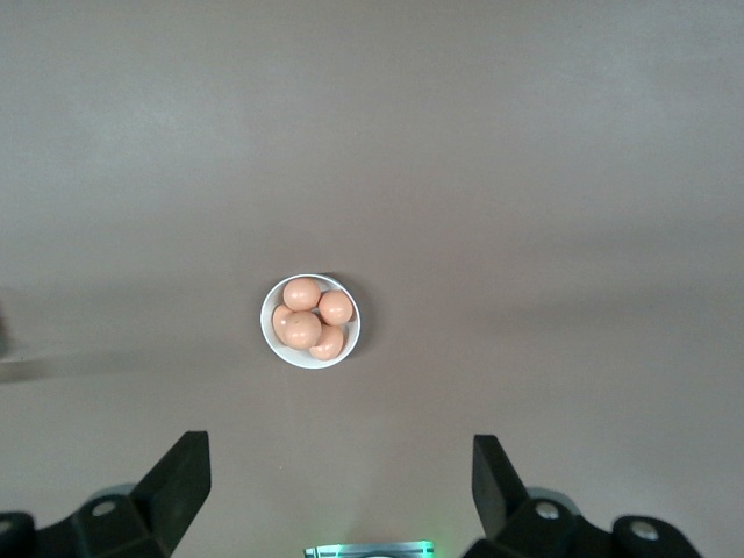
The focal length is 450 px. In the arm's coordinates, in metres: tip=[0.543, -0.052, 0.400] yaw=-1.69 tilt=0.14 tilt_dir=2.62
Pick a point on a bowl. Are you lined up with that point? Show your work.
Bowl: at (291, 355)
Where the gripper would land: (380, 250)
Offset right in the picture ≈ -0.109 m
Offset up in the picture ≈ -0.122 m
Picture right, in the arm's axes = (cos(yaw), sin(yaw)) = (cos(-1.69), sin(-1.69)) = (-0.119, -0.993)
Picture up, in the arm's axes = (-sin(yaw), cos(yaw)) = (0.993, -0.119)
Move = offset right × picture right + offset up × picture up = -0.109 × (-0.119, -0.993) + (-0.122) × (0.993, -0.119) = (-0.108, 0.123) m
New position = tip + move = (0.543, -0.052) + (-0.108, 0.123) = (0.435, 0.071) m
Length of the move = √((-0.108)² + 0.123²) = 0.164 m
Lined up (within 0.02 m)? 0.164 ≥ 0.02, so no
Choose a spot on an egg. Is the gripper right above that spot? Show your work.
Egg: at (329, 345)
Where the gripper would land: (380, 250)
Offset right in the picture ≈ -0.060 m
Offset up in the picture ≈ -0.105 m
Picture right, in the arm's axes = (cos(yaw), sin(yaw)) = (cos(-1.69), sin(-1.69)) = (-0.119, -0.993)
Picture up, in the arm's axes = (-sin(yaw), cos(yaw)) = (0.993, -0.119)
Move = offset right × picture right + offset up × picture up = -0.060 × (-0.119, -0.993) + (-0.105) × (0.993, -0.119) = (-0.097, 0.072) m
New position = tip + move = (0.543, -0.052) + (-0.097, 0.072) = (0.446, 0.020) m
Length of the move = √((-0.097)² + 0.072²) = 0.121 m
Lined up (within 0.02 m)? 0.121 ≥ 0.02, so no
